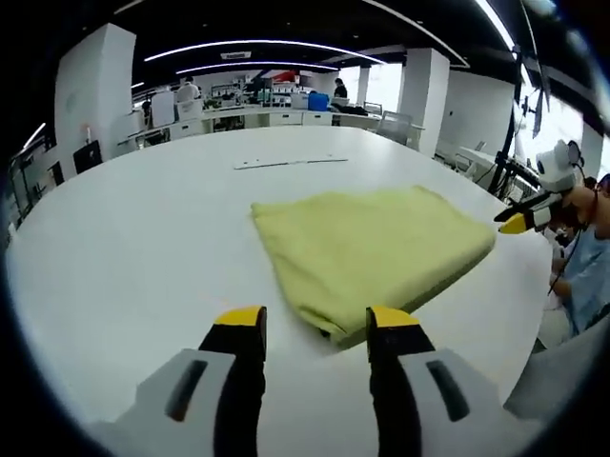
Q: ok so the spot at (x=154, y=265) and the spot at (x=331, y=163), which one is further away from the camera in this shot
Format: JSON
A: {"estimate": "spot at (x=331, y=163)"}
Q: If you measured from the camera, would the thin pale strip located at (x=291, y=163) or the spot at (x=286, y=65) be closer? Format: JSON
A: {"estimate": "thin pale strip located at (x=291, y=163)"}
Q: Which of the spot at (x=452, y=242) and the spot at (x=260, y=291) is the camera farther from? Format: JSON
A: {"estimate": "spot at (x=452, y=242)"}
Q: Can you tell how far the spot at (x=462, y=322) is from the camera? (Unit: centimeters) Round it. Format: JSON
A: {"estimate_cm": 14}
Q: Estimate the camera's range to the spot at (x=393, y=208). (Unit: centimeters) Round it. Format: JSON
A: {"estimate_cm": 31}
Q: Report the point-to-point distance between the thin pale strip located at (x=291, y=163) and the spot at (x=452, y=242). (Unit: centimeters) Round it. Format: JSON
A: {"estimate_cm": 38}
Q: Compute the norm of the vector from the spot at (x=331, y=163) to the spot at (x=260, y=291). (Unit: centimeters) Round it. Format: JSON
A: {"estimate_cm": 39}
